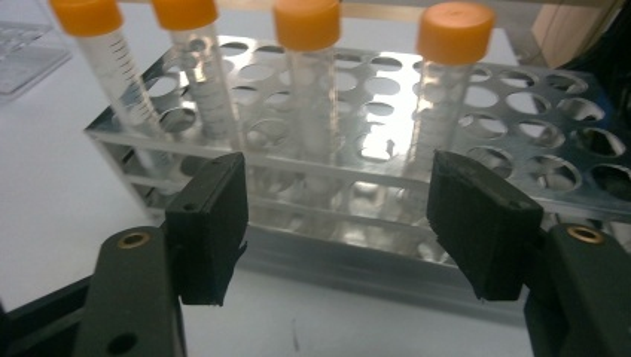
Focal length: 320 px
Operator: Which of the two, the tubes at (308, 82) or the spot at pixel (366, 207), is further from the camera?
[1] the spot at pixel (366, 207)
[2] the tubes at (308, 82)
Robot: [1]
Operator: Which of the two, the spot at pixel (118, 259) or the spot at pixel (328, 283), is further from the camera?
[1] the spot at pixel (118, 259)
[2] the spot at pixel (328, 283)
Robot: [2]
Operator: Which of the two, the spot at pixel (18, 191) or the spot at pixel (414, 228), is further from the camera?
[1] the spot at pixel (414, 228)
[2] the spot at pixel (18, 191)
Robot: [2]
